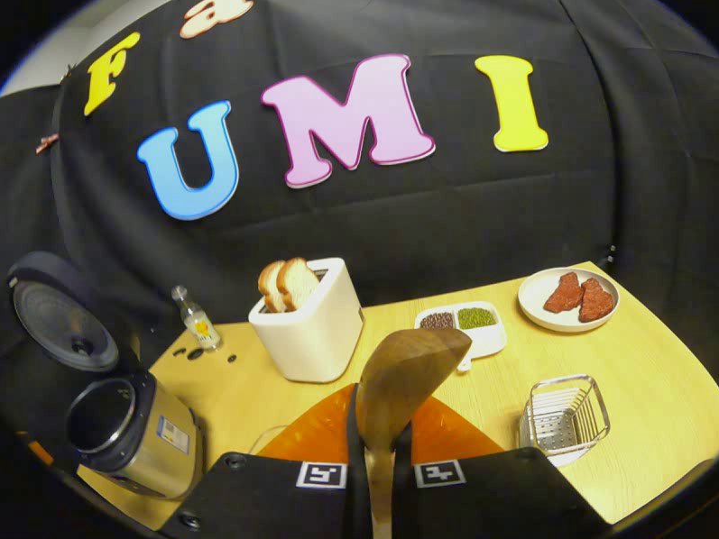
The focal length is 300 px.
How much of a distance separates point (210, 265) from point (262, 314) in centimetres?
42.3

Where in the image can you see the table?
(663,414)

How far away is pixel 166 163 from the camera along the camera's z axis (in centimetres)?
62.3

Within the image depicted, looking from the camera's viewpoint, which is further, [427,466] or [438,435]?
[438,435]

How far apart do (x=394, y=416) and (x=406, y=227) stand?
2.079 feet

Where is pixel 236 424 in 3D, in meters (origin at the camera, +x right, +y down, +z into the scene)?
(-0.220, 0.313, 0.410)

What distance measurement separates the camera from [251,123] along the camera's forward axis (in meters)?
0.583

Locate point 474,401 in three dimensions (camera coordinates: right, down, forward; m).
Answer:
(0.156, 0.211, 0.341)

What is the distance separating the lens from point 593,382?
20.4 cm

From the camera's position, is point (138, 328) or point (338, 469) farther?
point (138, 328)

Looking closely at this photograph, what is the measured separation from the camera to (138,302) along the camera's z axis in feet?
2.483

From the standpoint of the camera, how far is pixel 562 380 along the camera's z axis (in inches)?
9.01

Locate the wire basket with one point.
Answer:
[564,418]

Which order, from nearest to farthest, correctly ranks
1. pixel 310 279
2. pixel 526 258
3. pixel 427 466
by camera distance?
pixel 427 466, pixel 310 279, pixel 526 258

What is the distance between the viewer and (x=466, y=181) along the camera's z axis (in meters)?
0.635

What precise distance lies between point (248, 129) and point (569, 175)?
86.3 centimetres

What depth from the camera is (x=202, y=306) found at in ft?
2.642

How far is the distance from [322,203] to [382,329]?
356mm

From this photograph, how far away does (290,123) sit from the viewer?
579 millimetres

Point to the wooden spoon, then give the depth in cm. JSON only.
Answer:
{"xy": [407, 378], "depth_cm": 7.8}
